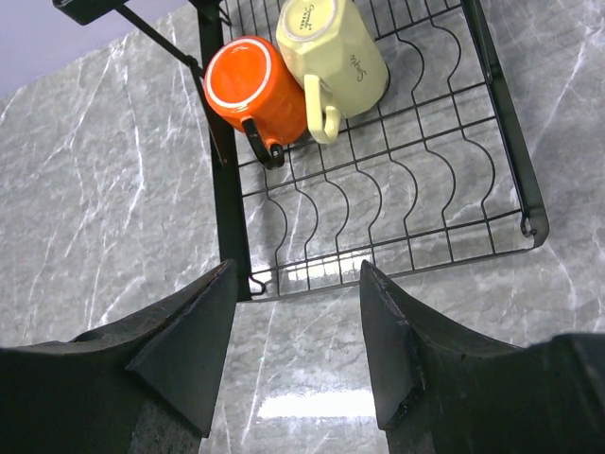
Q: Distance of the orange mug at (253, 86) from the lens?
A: ~33.9 cm
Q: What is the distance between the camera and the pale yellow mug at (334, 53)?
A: ~30.2 cm
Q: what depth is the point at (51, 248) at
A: ~57.9 cm
